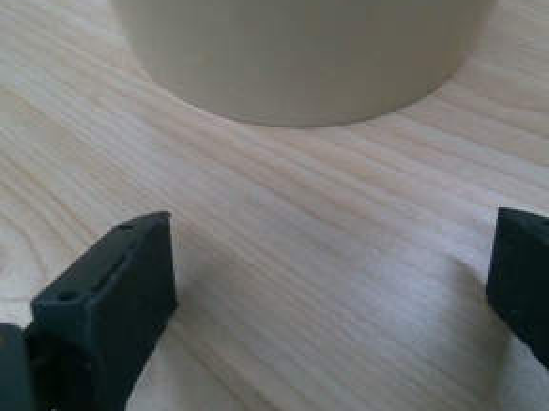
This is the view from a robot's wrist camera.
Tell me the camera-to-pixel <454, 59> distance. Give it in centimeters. 12.6 cm
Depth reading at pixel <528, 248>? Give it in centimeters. 7.3 cm
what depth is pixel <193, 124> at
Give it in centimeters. 13.0 cm
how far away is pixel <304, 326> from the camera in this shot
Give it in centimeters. 9.8 cm
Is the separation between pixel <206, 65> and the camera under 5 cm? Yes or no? No
